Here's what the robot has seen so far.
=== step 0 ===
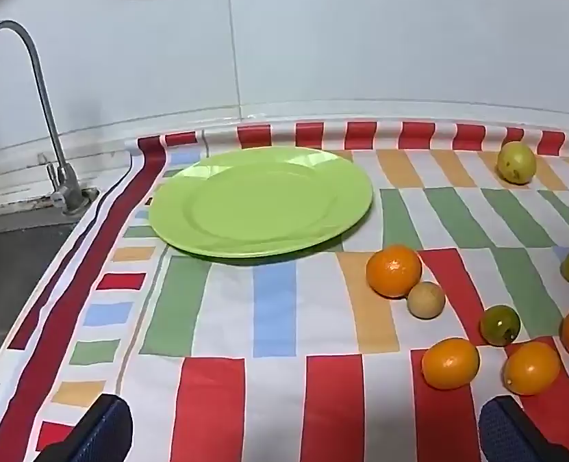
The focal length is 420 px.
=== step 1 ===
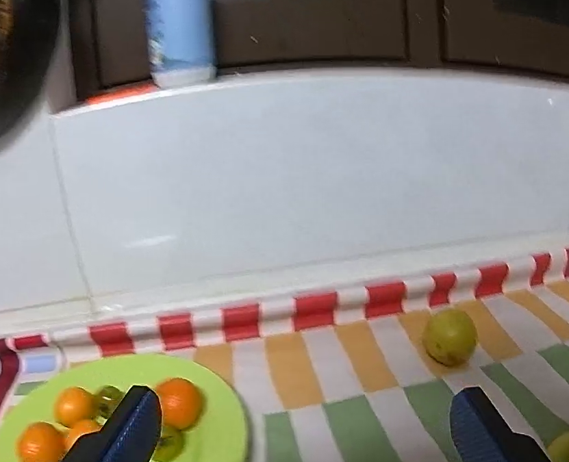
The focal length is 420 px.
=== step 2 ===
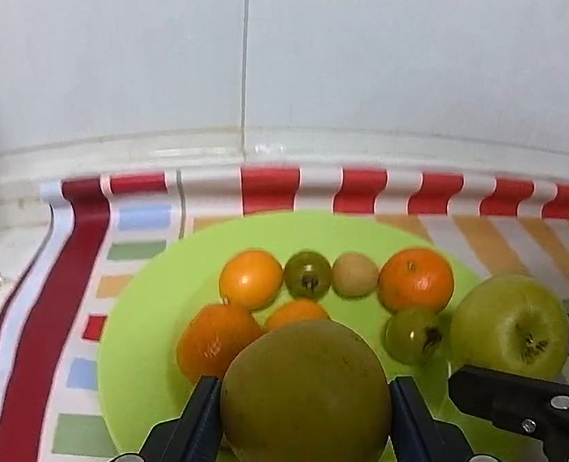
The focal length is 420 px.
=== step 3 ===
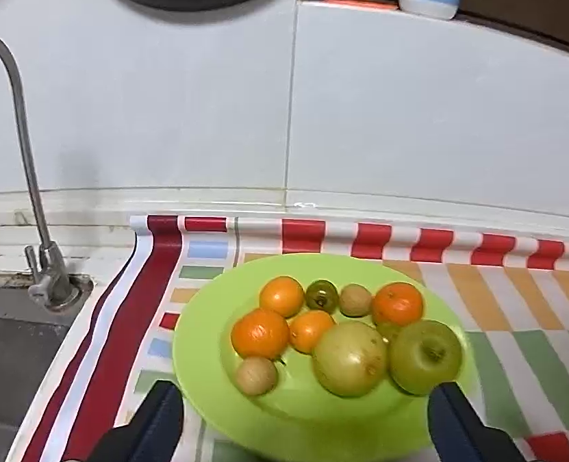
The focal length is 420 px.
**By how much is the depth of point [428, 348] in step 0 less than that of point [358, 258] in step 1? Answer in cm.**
20.1cm

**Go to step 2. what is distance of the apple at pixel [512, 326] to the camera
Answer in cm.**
13.1cm

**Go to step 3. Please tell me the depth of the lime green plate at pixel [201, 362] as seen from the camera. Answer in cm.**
27.5cm

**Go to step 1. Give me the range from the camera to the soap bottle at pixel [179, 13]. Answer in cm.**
33.6cm

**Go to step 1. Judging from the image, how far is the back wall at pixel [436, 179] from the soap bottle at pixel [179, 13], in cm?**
30.3cm

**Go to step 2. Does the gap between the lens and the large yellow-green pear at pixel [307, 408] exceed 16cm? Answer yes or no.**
no

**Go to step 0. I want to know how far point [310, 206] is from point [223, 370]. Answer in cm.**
20.4cm

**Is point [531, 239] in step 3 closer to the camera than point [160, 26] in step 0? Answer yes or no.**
yes

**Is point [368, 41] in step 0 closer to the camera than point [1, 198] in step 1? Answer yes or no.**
no

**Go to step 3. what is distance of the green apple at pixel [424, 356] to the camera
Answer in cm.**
24.1cm

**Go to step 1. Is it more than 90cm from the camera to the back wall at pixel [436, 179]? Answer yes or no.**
no

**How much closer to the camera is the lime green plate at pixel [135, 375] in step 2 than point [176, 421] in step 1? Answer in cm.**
10.3cm

